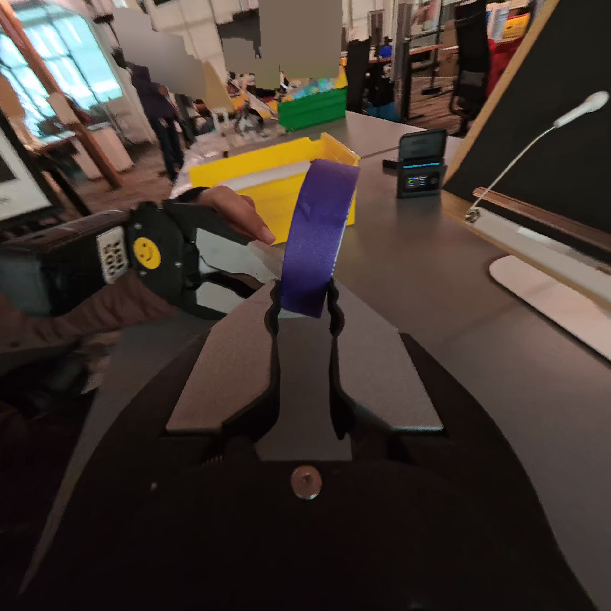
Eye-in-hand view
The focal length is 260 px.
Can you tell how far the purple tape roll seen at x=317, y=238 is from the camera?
Approx. 4.9 inches

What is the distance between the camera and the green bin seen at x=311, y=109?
Approx. 41.7 inches

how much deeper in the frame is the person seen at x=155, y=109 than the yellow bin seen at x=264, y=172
Approx. 104.2 inches

